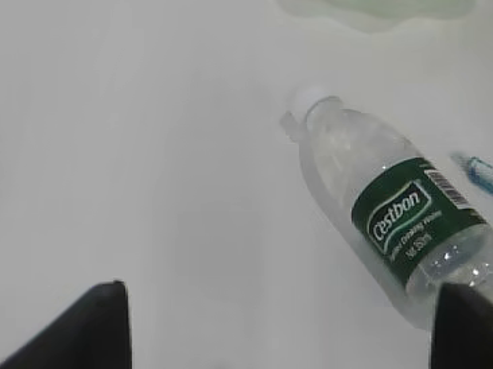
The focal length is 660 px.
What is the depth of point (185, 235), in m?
0.41
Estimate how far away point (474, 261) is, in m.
0.34
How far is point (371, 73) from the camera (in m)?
0.51
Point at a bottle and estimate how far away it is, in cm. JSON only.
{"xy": [420, 225], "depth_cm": 35.1}
